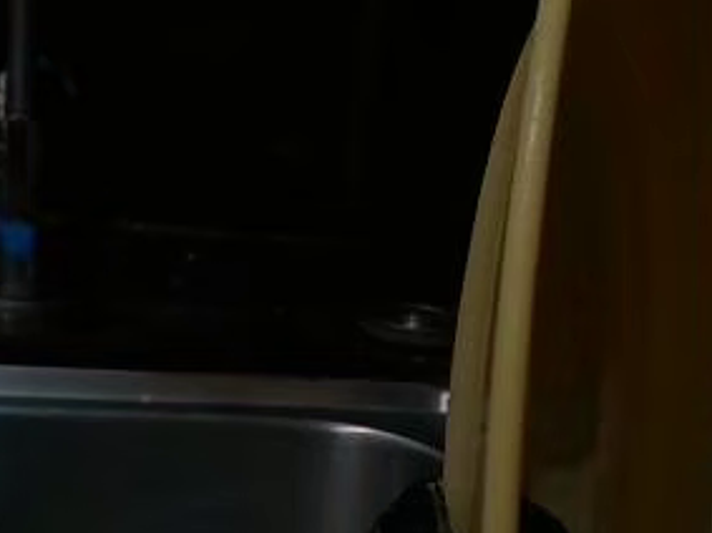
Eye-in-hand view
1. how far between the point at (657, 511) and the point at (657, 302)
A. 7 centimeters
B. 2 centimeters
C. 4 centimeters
C.
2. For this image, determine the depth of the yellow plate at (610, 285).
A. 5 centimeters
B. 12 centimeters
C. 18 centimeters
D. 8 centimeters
C.
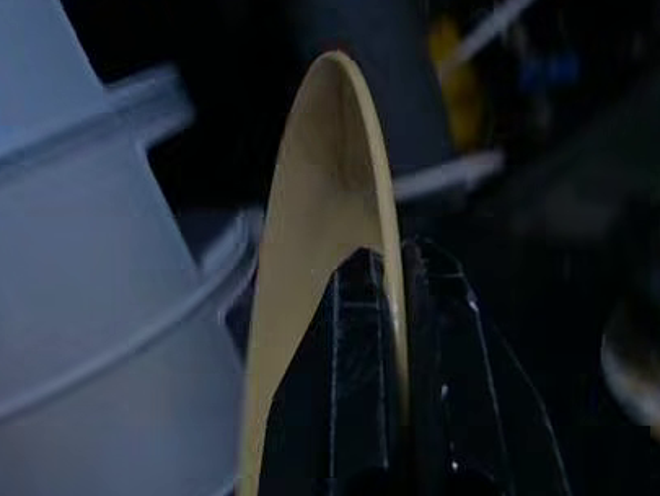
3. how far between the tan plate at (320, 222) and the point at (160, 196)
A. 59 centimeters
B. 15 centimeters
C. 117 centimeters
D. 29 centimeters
B.
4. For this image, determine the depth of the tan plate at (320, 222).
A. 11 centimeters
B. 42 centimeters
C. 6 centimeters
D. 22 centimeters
D.
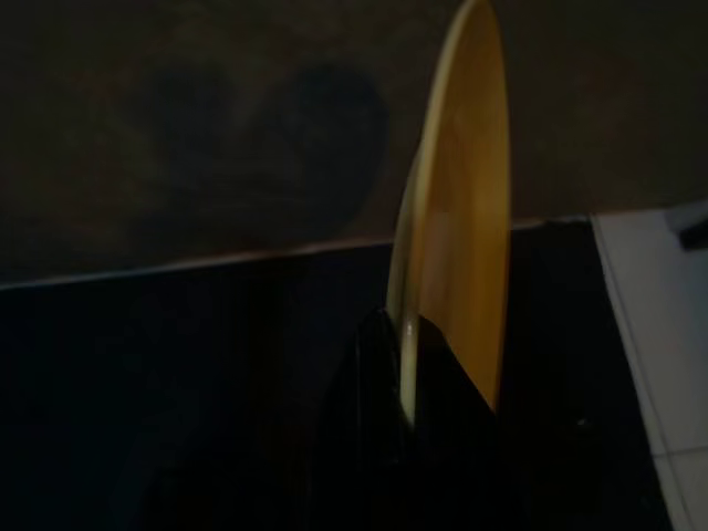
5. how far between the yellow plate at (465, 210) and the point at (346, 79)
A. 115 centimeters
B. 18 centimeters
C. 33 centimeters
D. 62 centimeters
B.
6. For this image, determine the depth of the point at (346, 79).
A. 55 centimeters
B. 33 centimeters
B.
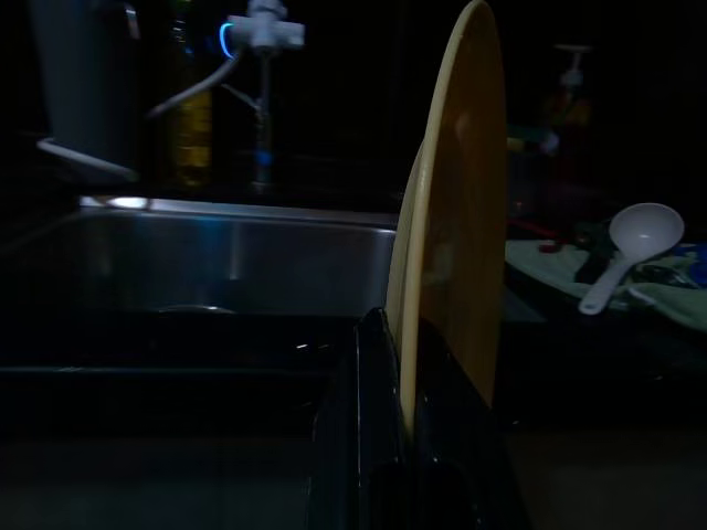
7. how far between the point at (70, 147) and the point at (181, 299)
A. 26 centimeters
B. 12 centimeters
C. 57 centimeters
A.
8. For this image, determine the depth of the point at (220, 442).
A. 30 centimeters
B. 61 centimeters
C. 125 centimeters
A.
